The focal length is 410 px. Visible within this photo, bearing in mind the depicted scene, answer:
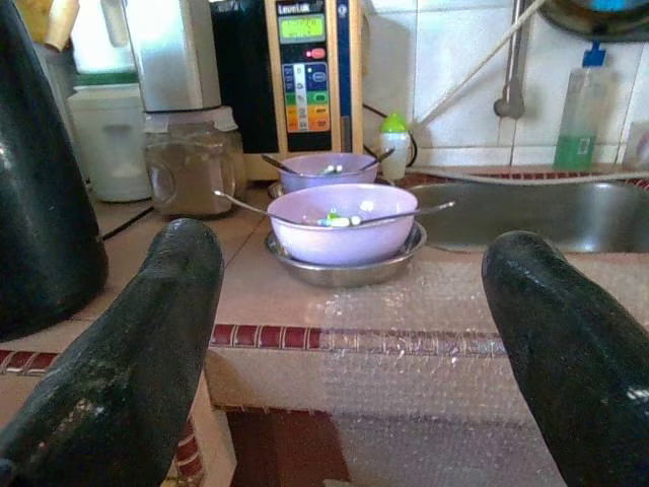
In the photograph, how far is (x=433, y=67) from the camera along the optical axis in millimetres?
733

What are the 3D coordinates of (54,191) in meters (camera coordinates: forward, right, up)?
(0.336, -0.226, 0.043)

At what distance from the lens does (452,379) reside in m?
0.310

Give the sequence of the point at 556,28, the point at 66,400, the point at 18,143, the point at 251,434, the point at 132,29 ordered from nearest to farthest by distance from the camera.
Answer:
1. the point at 66,400
2. the point at 18,143
3. the point at 251,434
4. the point at 132,29
5. the point at 556,28

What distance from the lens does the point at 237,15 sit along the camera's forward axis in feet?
1.917

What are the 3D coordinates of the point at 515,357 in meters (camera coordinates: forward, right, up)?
(0.087, 0.040, -0.024)

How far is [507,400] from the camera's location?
30.9cm

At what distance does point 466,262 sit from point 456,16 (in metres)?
0.506

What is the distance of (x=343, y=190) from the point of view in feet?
1.527

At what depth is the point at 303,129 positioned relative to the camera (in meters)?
0.635

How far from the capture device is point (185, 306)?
0.078 metres

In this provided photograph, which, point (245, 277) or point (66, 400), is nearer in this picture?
point (66, 400)

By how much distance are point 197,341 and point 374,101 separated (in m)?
0.745

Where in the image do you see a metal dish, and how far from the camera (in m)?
[345,272], 0.362 m

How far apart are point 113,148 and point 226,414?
1.496ft

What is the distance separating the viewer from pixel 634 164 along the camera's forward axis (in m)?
0.701

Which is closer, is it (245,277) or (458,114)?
(245,277)

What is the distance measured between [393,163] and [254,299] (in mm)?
419
